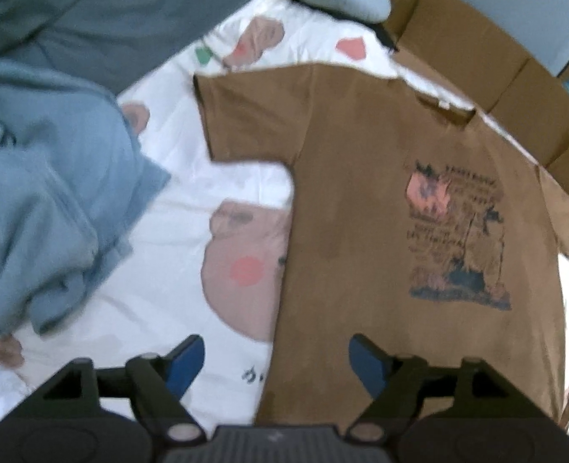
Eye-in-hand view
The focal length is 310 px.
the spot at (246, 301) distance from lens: 327 mm
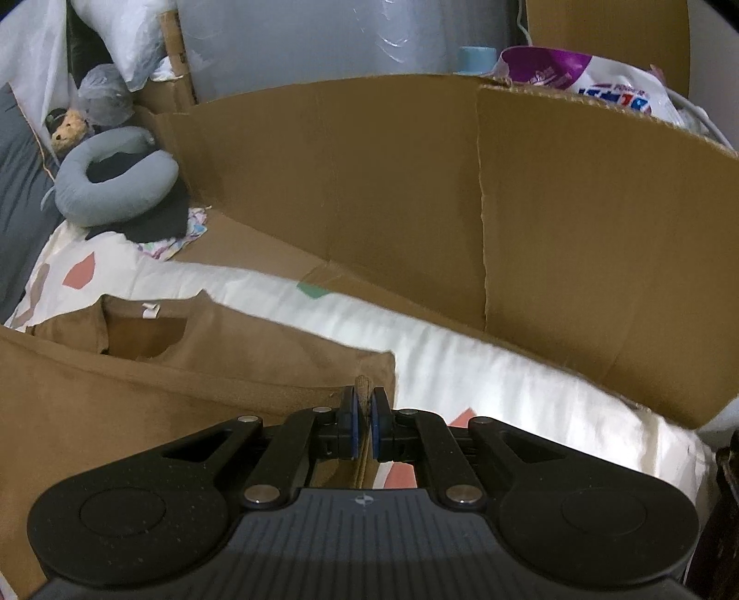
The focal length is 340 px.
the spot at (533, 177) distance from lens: 164 mm
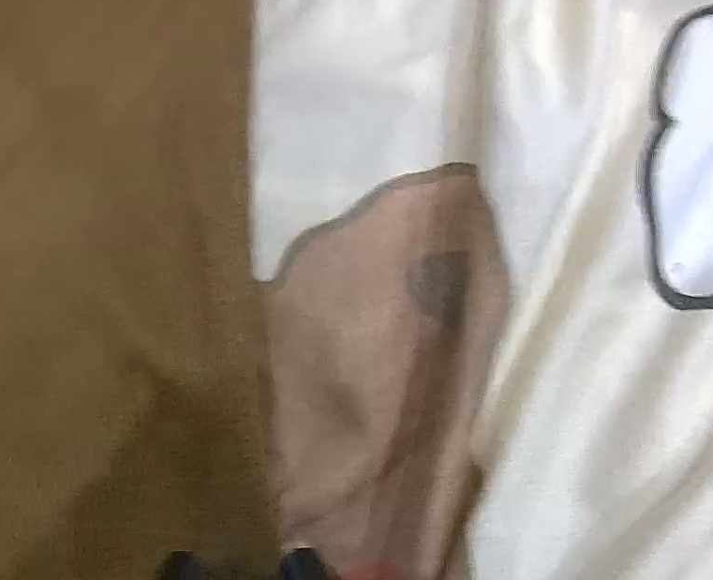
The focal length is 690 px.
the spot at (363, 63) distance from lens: 191 mm
